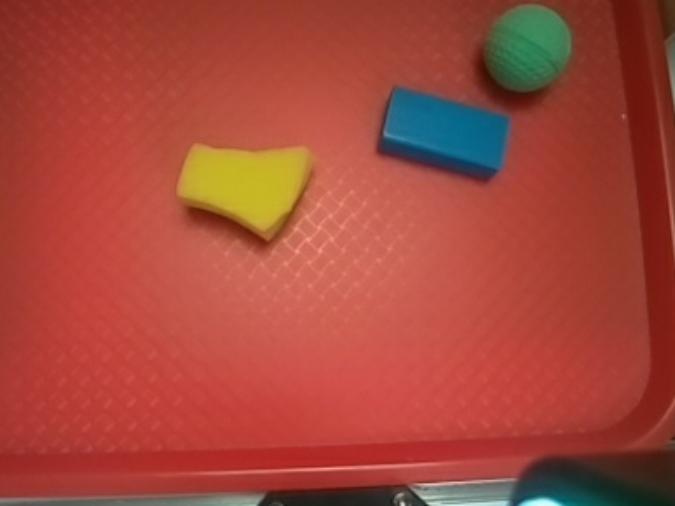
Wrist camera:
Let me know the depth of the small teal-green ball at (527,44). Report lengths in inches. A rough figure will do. Maybe 11 in.
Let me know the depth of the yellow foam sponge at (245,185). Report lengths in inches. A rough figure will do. Maybe 11 in.
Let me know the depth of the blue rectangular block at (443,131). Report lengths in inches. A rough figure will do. Maybe 11 in.
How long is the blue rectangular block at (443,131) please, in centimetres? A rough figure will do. It measures roughly 6 cm.
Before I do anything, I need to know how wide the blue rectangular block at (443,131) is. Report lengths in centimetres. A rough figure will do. Around 3 cm across.
